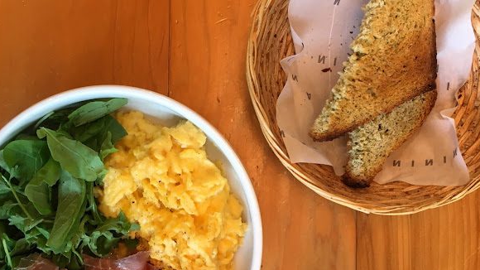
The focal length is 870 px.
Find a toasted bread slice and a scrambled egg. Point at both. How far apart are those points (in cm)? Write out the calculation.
Toasted bread slice: pixel (383, 138), depth ~ 65.6 cm
Scrambled egg: pixel (173, 199), depth ~ 58.4 cm
Difference in the image plane ~ 15.8 cm
Depth difference = 65.6 - 58.4 = 7.2 cm
Distance = sqrt(difference in the image plane**2 + depth difference**2) = sqrt(15.8**2 + 7.2**2) = 17.4 cm
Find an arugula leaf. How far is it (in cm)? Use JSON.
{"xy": [67, 210], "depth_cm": 57.0}
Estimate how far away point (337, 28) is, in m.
0.672
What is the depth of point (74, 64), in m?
0.645
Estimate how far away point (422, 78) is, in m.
0.664
